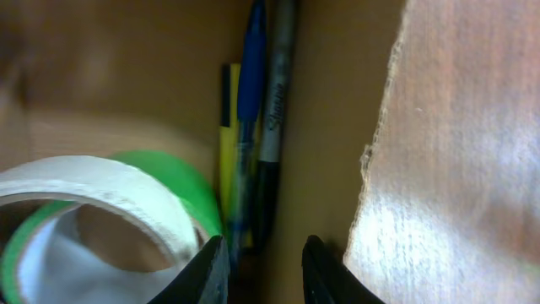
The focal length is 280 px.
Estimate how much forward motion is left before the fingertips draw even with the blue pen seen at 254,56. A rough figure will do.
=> 7 centimetres
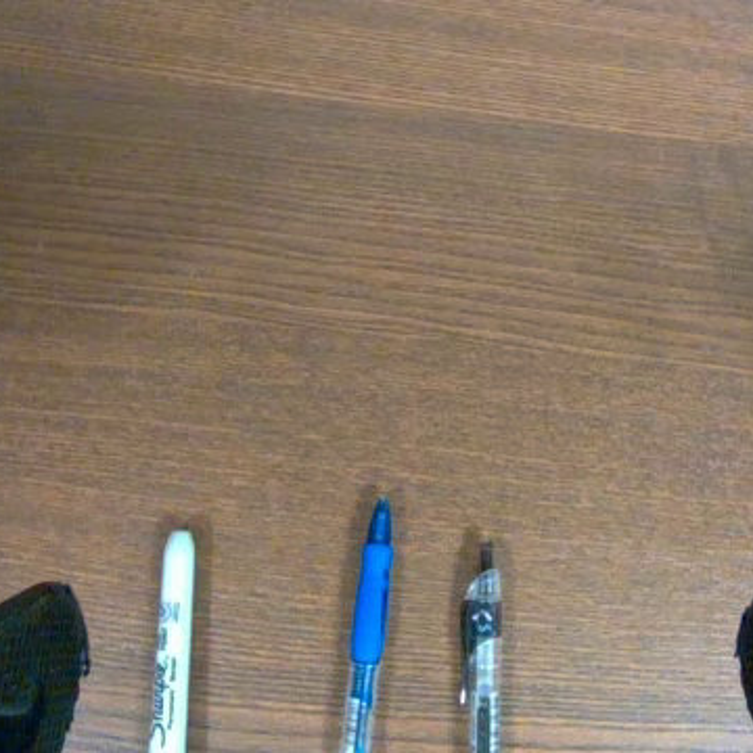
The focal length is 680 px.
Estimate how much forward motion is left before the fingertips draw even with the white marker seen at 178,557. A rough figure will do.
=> 12 centimetres
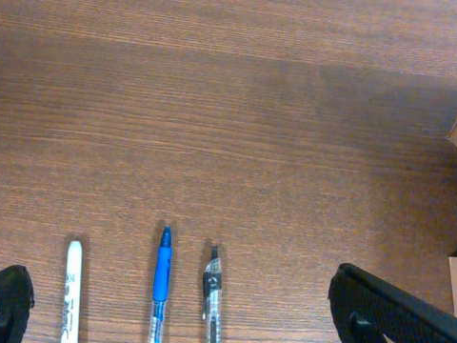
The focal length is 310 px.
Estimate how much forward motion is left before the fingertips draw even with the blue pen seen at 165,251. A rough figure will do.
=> 12 centimetres
